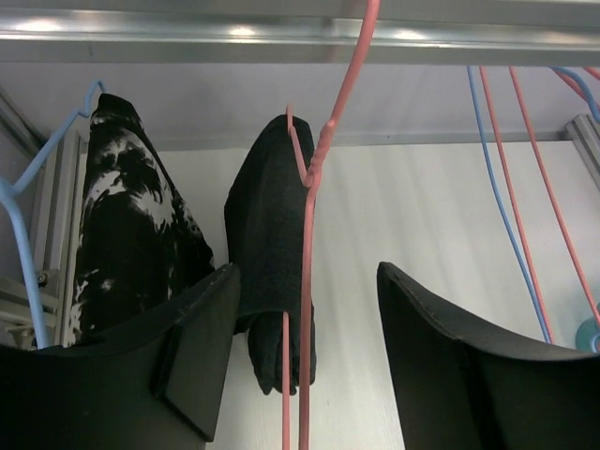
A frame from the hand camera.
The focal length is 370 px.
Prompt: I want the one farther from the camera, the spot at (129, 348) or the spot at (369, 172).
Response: the spot at (369, 172)

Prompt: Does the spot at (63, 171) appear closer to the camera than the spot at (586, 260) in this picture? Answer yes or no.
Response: yes

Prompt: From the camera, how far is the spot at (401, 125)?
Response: 72.3 centimetres

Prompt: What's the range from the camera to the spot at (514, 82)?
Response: 64.0 centimetres

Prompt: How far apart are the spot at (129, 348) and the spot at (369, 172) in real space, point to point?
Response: 64.4 centimetres

